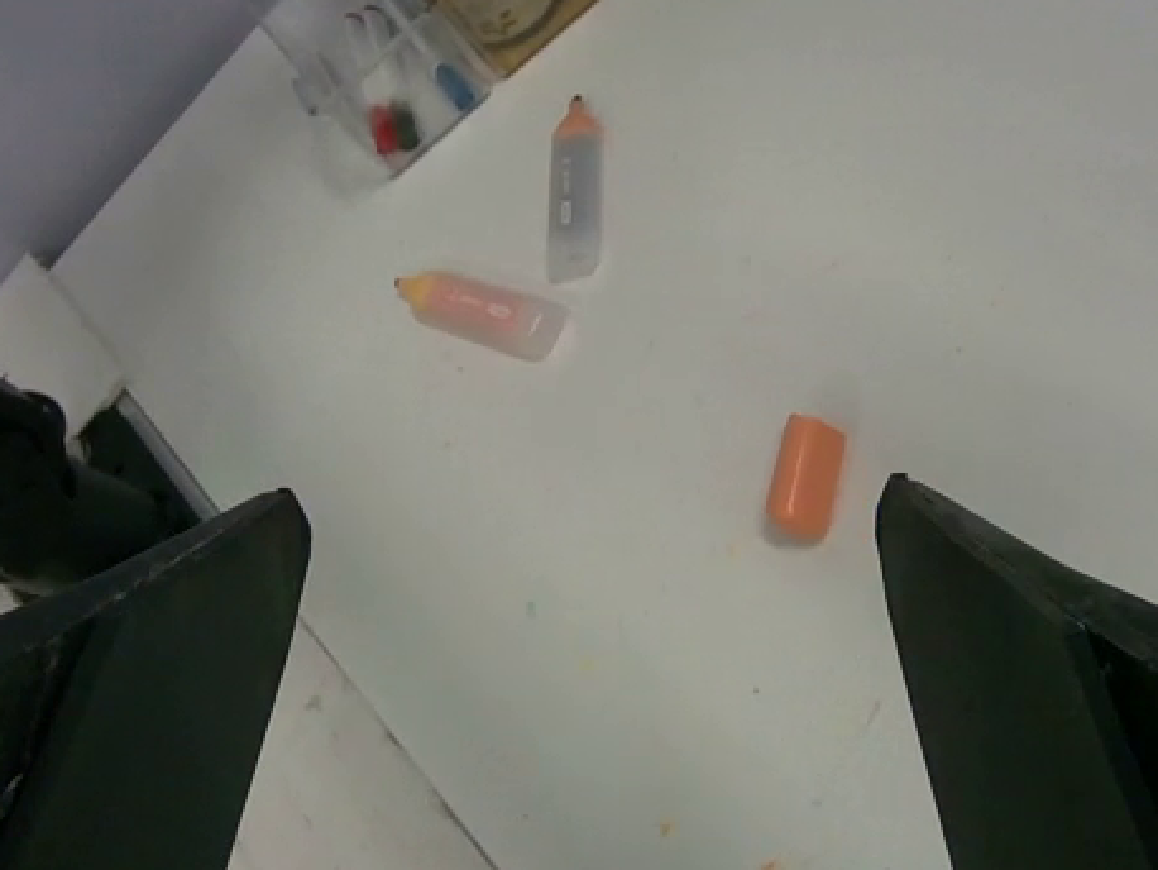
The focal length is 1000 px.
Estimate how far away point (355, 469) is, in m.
0.468
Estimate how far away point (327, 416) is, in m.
0.491
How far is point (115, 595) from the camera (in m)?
0.100
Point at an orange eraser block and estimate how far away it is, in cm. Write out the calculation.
Pixel: (807, 471)
Edges: (794, 534), (819, 421)
Apparent size = √((819 - 794)² + (534 - 421)²) = 116 px
True size ≈ 4.2 cm
Depth = focal length × true size / apparent size = 1000 × 4.2 / 116 = 36.2 cm
